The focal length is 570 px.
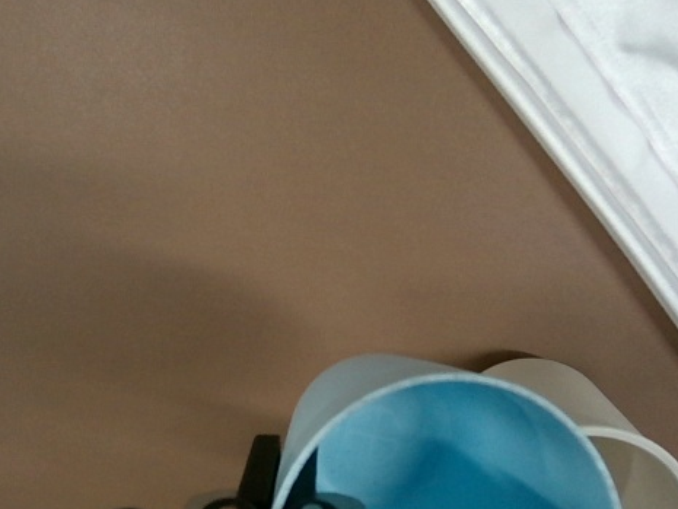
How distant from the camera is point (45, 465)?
0.307 metres

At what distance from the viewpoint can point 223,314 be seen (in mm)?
302

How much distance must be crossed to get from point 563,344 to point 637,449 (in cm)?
6.4

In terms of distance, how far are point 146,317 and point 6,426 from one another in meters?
0.102

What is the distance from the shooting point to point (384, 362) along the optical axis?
0.536 ft

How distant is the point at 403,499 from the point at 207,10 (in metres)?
0.244

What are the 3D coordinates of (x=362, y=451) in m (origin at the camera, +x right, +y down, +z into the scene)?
(0.008, 0.072, 0.204)

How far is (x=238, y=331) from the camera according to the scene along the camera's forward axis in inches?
11.96

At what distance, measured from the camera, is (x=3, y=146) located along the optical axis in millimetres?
285

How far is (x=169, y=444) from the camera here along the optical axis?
1.014 feet

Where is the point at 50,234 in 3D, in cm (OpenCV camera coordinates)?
(-15.3, -1.1, 29.2)

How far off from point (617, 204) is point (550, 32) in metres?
0.095

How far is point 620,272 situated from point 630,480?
0.105 metres

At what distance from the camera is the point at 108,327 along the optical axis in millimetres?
300

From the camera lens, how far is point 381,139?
29.3cm

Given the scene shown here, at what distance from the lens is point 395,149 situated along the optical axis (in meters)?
0.293

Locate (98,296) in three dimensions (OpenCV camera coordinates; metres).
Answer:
(-0.129, 0.023, 0.298)

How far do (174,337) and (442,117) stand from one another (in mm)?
183
